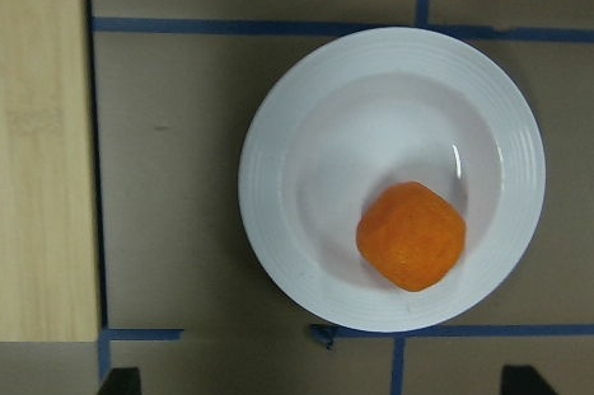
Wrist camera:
**Question:** Suppose I mirror this picture across its vertical axis. Would the plate at (388, 106) then appear on the right or left?
(A) right
(B) left
**Answer:** (B)

**Question:** Would it be wrong to call the plate at (388, 106) the larger one compared with the orange at (411, 233)?
(A) no
(B) yes
**Answer:** (A)

**Question:** Which is less likely to get stuck when fed through a small hole, the orange at (411, 233) or the plate at (388, 106)?
(A) the plate
(B) the orange
**Answer:** (B)

**Question:** Is the plate at (388, 106) closer to the image's left edge than to its right edge?
(A) no
(B) yes
**Answer:** (A)

